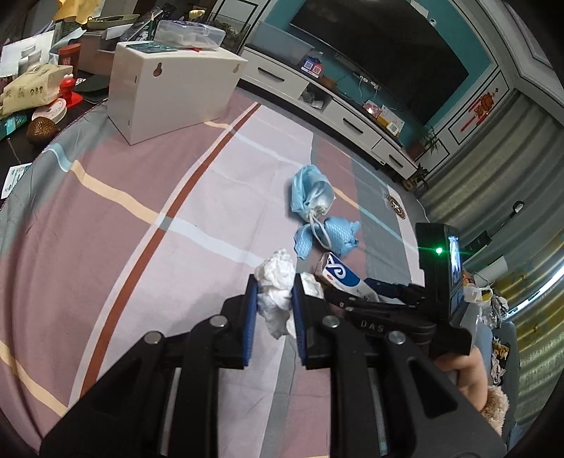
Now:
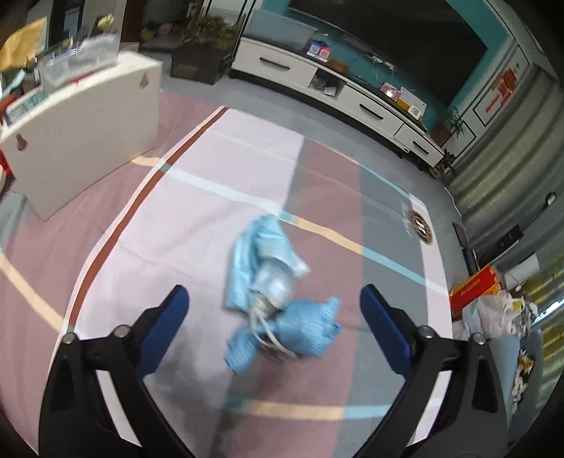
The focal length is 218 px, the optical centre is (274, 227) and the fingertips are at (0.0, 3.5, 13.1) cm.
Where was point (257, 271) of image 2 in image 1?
[309, 193]
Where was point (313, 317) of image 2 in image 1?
[346, 227]
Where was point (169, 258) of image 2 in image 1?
[248, 182]
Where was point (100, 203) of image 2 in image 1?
[189, 142]
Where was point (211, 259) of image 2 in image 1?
[275, 188]
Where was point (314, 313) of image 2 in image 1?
[347, 224]
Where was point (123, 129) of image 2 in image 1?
[211, 96]
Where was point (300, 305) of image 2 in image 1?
[338, 218]
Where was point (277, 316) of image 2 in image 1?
[325, 221]
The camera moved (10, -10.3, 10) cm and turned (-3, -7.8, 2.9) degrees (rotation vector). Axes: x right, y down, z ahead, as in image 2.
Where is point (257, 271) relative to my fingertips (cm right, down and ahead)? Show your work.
Match in image 1: (309, 193)
Lens distortion: small
With the camera's turn undone = (309, 193) rotated by (3, 7.8, -2.9) degrees = (339, 177)
Parallax in y = 177 - 271 = -94 px
Pixels from centre = 177 - 227 = -50 px
Depth = (focal length * move down - pixels from centre * move ahead) / parallax = (218 * (-10.3) - (-50) * 10) / (-94) = (-2245.4 - (-500)) / (-94) = -1745.4 / (-94) = 18.6 cm
Right of the camera ≈ -1.4 cm
Down from the camera ≈ 3.9 cm
Offset = (right, down, depth) - fingertips = (-1.4, 3.9, 18.6) - (0.0, 3.5, 13.1) = (-1.4, 0.4, 5.5) cm
Would closing now pinch that exact spot? no
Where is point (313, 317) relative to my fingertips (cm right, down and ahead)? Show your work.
Match in image 1: (346, 227)
Lens distortion: too large to triangulate
Estimated depth ≈ 16.6 cm
Right of the camera ≈ 3.3 cm
Down from the camera ≈ 7.5 cm
Offset = (right, down, depth) - fingertips = (3.3, 7.5, 16.6) - (0.0, 3.5, 13.1) = (3.3, 4.0, 3.5) cm
Would closing now pinch that exact spot? no
